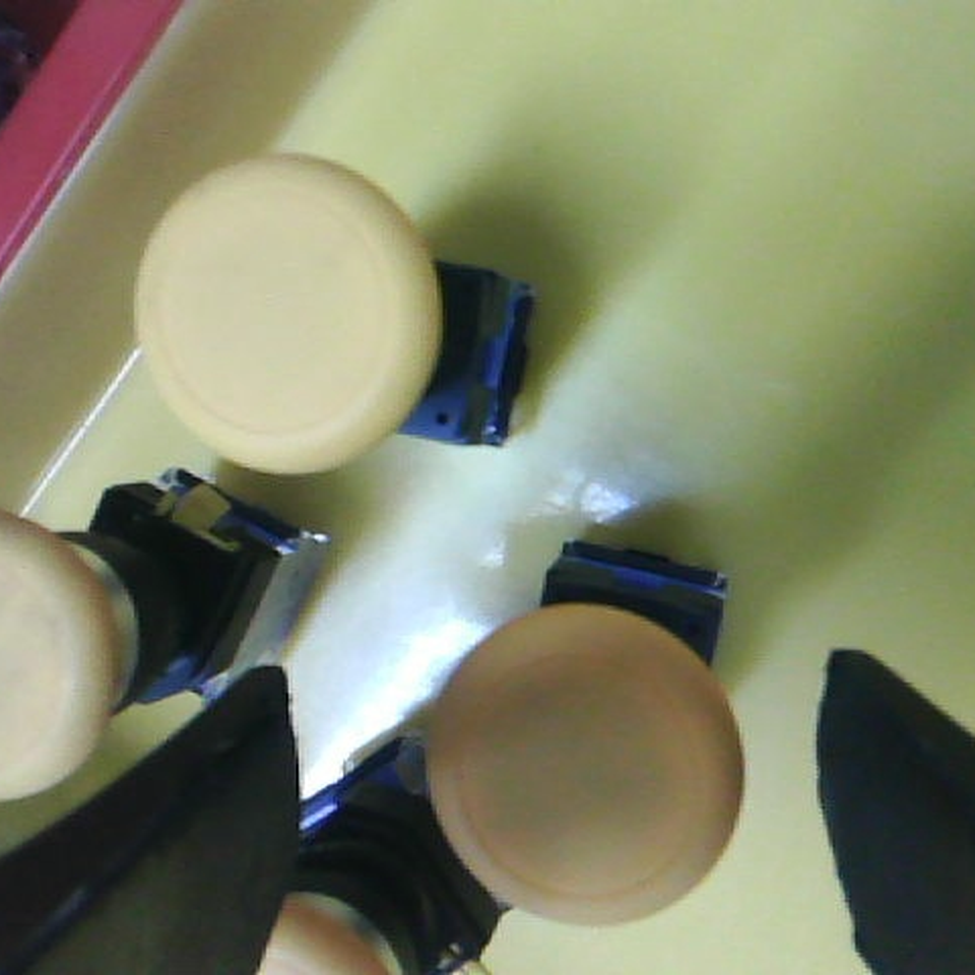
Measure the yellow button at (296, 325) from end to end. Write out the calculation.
True size ≈ 3.9 cm
Edges: (204, 180), (372, 444)
Size in the image = √((372 - 204)² + (444 - 180)²) = 313 px
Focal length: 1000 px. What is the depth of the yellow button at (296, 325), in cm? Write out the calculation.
Depth = focal length × true size / size in the image = 1000 × 3.9 / 313 = 12.5 cm
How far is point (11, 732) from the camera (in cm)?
13.2
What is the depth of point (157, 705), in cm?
21.1
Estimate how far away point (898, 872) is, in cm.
9.3
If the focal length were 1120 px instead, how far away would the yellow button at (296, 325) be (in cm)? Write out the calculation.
Depth = focal length × true size / size in the image = 1120 × 3.9 / 313 = 14.0 cm
